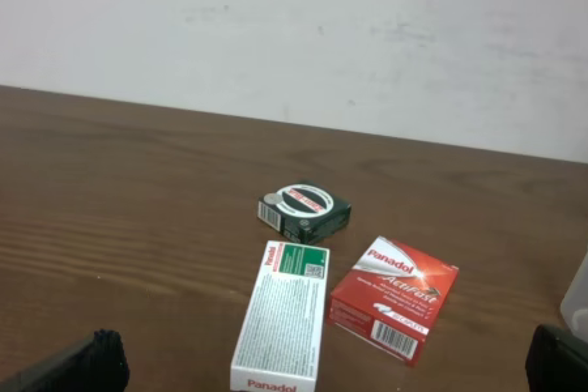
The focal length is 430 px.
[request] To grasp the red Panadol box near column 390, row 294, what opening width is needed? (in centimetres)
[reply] about 6.8cm
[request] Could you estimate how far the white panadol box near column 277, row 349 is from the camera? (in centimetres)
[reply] about 25.7cm
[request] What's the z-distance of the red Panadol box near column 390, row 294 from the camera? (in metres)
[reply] about 0.301m
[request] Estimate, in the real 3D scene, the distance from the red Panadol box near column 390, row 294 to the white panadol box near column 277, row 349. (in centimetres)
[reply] about 9.0cm
